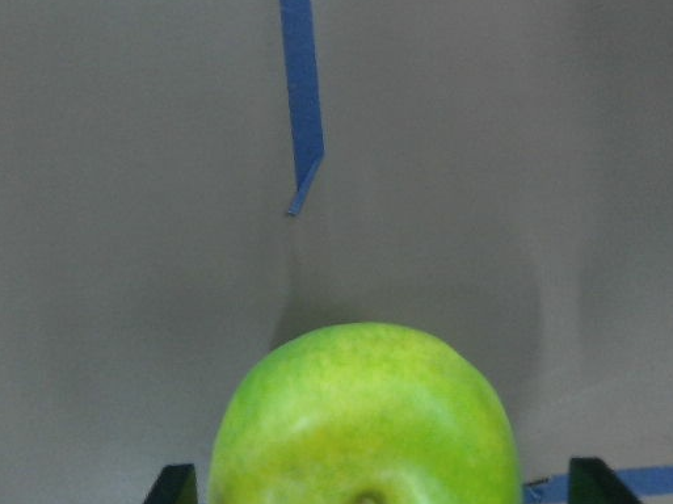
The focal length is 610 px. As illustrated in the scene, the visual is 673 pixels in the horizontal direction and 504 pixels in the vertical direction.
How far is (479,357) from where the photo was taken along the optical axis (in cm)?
20.0

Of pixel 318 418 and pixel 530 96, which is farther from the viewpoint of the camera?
pixel 530 96

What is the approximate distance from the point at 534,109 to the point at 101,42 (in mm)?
139

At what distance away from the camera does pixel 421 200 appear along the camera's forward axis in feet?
0.64

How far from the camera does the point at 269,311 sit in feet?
0.66

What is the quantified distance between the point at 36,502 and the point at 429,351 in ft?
0.48

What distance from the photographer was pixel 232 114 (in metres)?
0.20

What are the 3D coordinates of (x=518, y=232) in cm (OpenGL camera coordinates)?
(5.9, 0.6, -19.6)

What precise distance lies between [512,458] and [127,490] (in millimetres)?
128

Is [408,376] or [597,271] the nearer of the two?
[408,376]

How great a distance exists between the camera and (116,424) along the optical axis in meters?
0.20

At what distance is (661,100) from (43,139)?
0.20 metres

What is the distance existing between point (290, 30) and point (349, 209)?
5.9cm

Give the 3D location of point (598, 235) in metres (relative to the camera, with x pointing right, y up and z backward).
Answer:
(0.084, 0.005, -0.196)

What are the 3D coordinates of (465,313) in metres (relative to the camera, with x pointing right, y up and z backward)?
(0.042, -0.020, -0.199)

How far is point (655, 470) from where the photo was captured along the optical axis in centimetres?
20.2

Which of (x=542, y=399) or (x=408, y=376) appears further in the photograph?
(x=542, y=399)

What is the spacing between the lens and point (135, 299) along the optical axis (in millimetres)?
201

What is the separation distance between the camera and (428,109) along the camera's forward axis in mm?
194

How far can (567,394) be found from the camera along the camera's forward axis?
200 millimetres

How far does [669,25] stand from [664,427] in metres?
0.13
